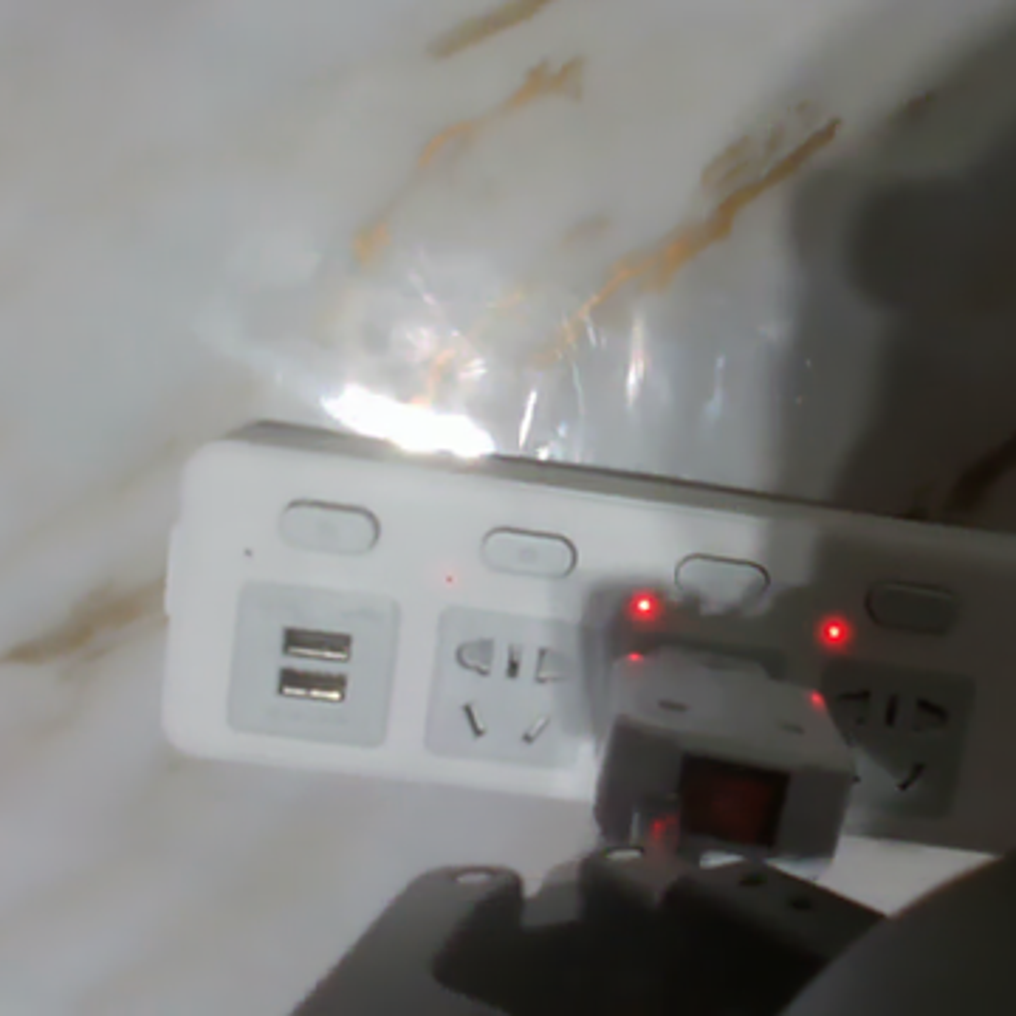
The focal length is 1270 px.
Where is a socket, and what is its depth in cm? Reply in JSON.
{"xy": [506, 701], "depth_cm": 27.6}
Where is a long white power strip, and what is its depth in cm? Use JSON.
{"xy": [413, 596], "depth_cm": 27.0}
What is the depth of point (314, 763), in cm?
27.7
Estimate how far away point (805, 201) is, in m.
0.293
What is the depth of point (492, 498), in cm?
26.8
